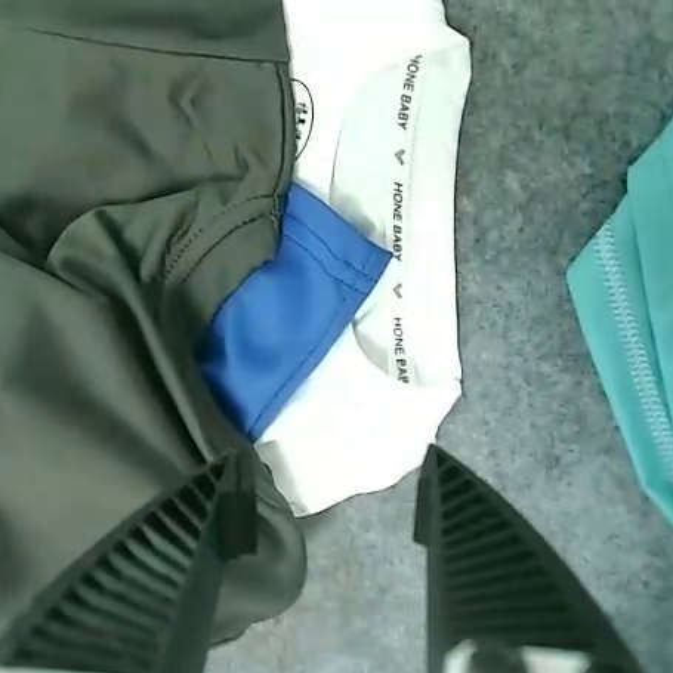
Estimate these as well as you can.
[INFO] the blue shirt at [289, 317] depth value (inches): 10
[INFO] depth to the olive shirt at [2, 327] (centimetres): 21
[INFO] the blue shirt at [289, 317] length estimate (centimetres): 8
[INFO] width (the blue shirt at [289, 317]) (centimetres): 4
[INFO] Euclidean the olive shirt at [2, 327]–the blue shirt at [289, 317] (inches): 4
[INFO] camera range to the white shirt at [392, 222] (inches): 10
